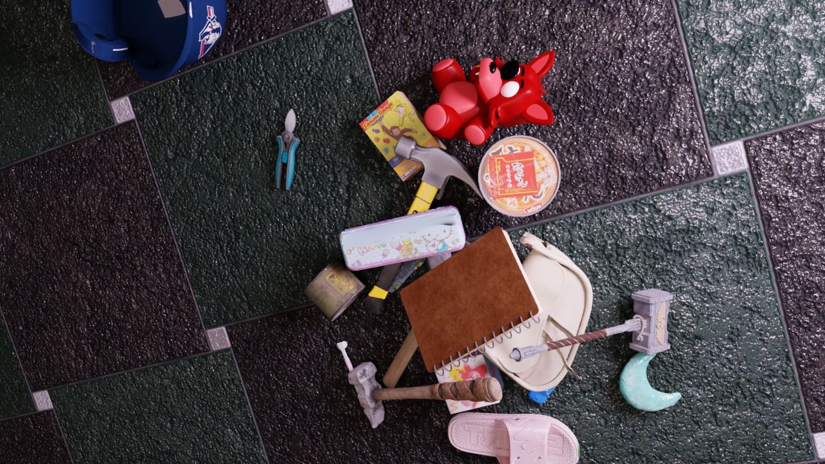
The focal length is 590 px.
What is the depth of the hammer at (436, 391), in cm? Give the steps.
Opposite edges: (362, 407), (496, 379)
Actual span across the view ~ 23.9 cm
Apparent span = sqrt((496 - 362)**2 + (407 - 379)**2) = 137 px
Distance = focal length * actual span / apparent span = 590 * 23.9 / 137 = 102.9 cm
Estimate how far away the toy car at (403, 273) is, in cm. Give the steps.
Opposite edges: (420, 258), (388, 291)
Actual span across the view ~ 8.4 cm
Apparent span = sqrt((420 - 388)**2 + (291 - 258)**2) = 46 px
Distance = focal length * actual span / apparent span = 590 * 8.4 / 46 = 107.7 cm
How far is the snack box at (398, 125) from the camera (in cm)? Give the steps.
Opposite edges: (375, 109), (420, 169)
Actual span across the view ~ 13.2 cm
Apparent span = sqrt((420 - 375)**2 + (169 - 109)**2) = 75 px
Distance = focal length * actual span / apparent span = 590 * 13.2 / 75 = 103.8 cm
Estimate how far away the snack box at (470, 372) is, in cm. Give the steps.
Opposite edges: (445, 401), (501, 380)
Actual span across the view ~ 10.6 cm
Apparent span = sqrt((501 - 445)**2 + (401 - 380)**2) = 60 px
Distance = focal length * actual span / apparent span = 590 * 10.6 / 60 = 104.2 cm
